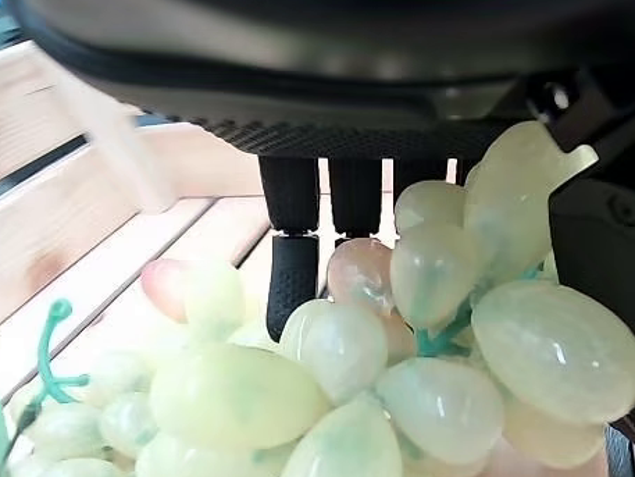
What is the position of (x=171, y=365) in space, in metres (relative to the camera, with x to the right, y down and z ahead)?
(-0.025, 0.022, 0.075)

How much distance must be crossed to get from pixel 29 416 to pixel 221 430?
0.13 meters

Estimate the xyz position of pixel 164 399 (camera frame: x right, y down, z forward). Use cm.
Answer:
(-2.5, 2.7, 7.2)

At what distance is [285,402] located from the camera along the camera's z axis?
0.07 metres

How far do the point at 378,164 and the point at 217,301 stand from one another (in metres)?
0.08

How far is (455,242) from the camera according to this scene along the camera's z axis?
0.258 ft

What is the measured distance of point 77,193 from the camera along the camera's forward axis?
32.7cm

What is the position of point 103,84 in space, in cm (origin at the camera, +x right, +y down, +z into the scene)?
(-2.7, -2.0, 6.3)

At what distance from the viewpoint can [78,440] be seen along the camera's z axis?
11.6 cm

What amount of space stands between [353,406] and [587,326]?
0.136ft

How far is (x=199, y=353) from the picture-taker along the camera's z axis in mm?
74

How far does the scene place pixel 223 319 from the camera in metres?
0.16

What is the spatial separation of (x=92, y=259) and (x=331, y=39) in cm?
31.5

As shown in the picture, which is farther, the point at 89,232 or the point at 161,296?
the point at 89,232

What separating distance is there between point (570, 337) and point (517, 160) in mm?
32

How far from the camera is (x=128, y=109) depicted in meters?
0.34

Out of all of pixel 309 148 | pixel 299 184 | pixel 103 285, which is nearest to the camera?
pixel 309 148

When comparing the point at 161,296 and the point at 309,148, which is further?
the point at 161,296

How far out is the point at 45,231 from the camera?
311 millimetres

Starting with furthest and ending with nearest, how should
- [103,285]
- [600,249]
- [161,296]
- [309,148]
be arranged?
1. [103,285]
2. [161,296]
3. [309,148]
4. [600,249]

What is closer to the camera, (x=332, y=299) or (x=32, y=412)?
(x=332, y=299)

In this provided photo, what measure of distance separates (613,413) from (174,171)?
13.43 inches

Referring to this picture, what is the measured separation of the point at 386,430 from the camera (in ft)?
0.23
